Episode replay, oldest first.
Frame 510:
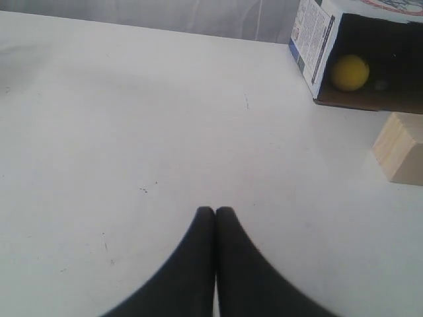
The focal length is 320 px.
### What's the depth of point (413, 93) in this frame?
537mm

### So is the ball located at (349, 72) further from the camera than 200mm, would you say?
Yep

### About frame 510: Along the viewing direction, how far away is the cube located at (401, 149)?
362mm

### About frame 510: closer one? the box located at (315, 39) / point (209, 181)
Point (209, 181)

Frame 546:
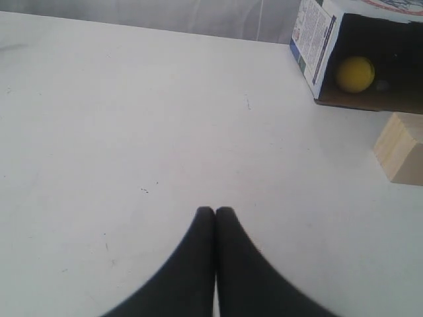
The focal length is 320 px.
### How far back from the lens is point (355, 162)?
398mm

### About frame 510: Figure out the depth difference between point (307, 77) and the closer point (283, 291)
461mm

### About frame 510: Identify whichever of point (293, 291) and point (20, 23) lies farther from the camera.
Point (20, 23)

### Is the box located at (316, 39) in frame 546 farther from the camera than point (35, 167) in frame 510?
Yep

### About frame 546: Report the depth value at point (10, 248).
255mm

